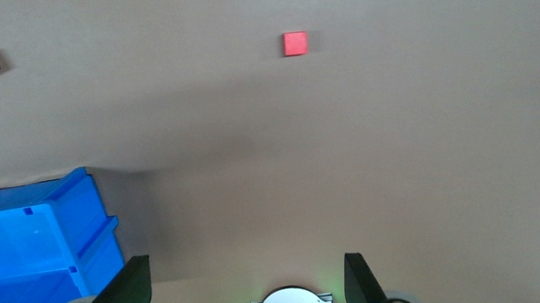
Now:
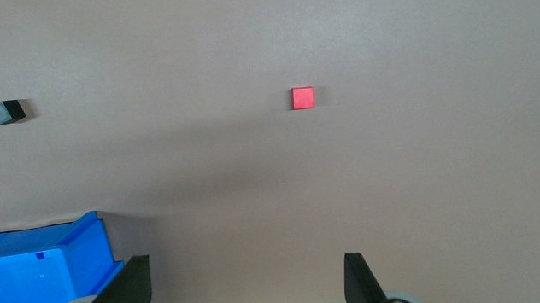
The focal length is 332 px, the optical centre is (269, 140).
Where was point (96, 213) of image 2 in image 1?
[84, 169]
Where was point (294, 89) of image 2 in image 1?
[285, 34]
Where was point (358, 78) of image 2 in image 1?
[354, 21]
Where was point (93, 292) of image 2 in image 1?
[87, 247]
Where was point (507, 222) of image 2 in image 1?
[501, 170]
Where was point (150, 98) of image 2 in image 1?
[133, 46]
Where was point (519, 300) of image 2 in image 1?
[506, 244]
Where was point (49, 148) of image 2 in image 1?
[30, 103]
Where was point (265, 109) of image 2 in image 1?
[255, 57]
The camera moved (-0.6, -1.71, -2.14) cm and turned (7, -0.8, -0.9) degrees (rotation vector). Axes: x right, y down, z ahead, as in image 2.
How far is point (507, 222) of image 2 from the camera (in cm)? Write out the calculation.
Same point in image 1: (501, 170)
Lens distortion: small
Without the rotation = (501, 170) rotated by (-7, 0.8, 0.9) degrees = (512, 216)
Shift in y = 216 - 222 = -6 px, too small to triangulate
Depth: about 63.2 cm
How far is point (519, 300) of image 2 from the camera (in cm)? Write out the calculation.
Same point in image 1: (506, 244)
Lens distortion: small
Without the rotation = (506, 244) rotated by (-7, 0.8, 0.9) degrees = (523, 296)
Shift in x = 523 - 519 = 4 px, too small to triangulate
Depth: about 66.6 cm
